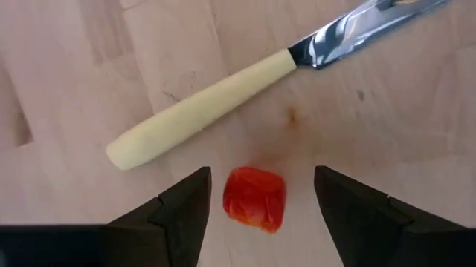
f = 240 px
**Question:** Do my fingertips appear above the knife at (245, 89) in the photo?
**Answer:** No.

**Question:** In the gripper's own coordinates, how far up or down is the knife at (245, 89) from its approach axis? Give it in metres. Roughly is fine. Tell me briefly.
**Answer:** You'd move 0.04 m up.

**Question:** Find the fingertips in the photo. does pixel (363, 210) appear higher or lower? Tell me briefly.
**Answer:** Pixel (363, 210) is lower in the photo.

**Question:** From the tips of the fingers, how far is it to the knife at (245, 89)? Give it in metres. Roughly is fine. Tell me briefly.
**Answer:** The knife at (245, 89) lies roughly 0.04 m from the fingertips.

